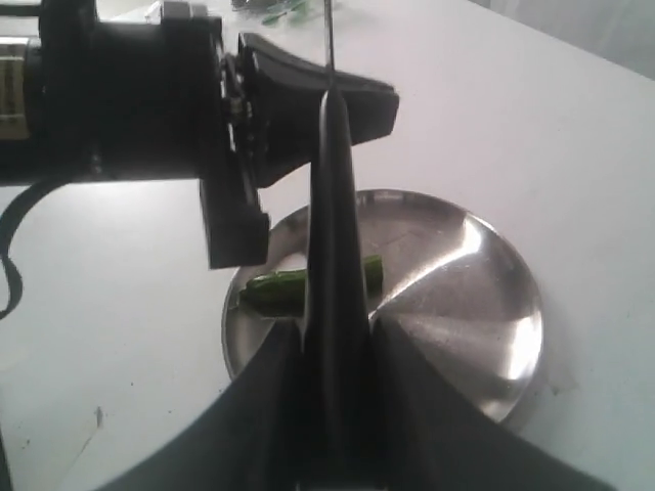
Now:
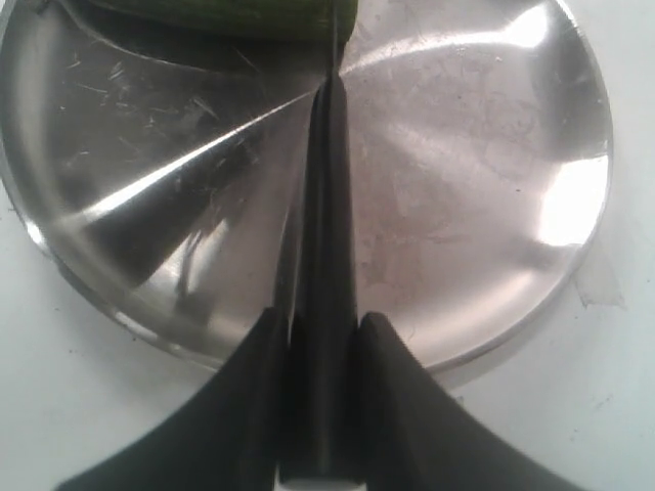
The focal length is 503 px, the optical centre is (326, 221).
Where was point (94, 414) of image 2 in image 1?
out of view
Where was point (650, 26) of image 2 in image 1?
[550, 221]
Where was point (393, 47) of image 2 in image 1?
[408, 277]
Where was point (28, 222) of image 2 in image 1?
hidden
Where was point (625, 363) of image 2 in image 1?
[587, 422]
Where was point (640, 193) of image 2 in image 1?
[570, 321]
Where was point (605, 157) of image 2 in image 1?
[542, 306]
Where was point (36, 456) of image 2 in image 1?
out of view
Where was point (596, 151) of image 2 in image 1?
[536, 304]
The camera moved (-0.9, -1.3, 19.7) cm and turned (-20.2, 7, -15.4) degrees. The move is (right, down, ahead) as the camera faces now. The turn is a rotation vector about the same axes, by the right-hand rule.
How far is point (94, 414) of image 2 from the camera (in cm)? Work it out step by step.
In image 1: out of view, so can't triangulate
Depth by eye ≈ 16.6 cm
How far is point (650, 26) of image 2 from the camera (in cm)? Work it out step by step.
In image 1: (550, 221)
Lens distortion: small
Without the rotation = (550, 221) rotated by (20.2, -7, 15.4) degrees = (504, 96)
Parallax in x = 504 - 650 = -146 px
Pixels from centre = 504 - 326 = 178 px
Depth = (focal length * move right - pixels from centre * move ahead) / parallax = (503 * (-0.9) - 178 * 19.7) / (-146) = (-452.7 - 3506.6) / (-146) = -3959.3 / (-146) = 27.1 cm
